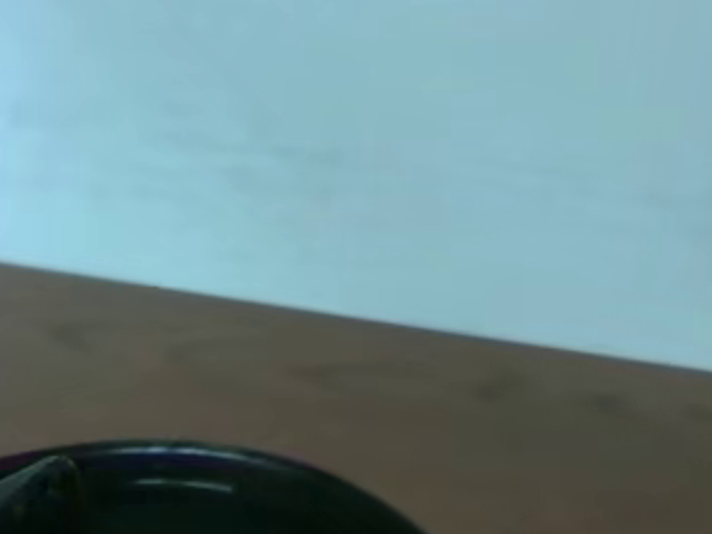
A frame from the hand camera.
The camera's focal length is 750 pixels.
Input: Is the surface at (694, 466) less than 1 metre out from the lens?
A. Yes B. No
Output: A
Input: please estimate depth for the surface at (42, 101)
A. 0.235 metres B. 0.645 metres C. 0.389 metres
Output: B
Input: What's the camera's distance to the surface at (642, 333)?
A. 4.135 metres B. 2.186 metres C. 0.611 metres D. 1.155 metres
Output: C
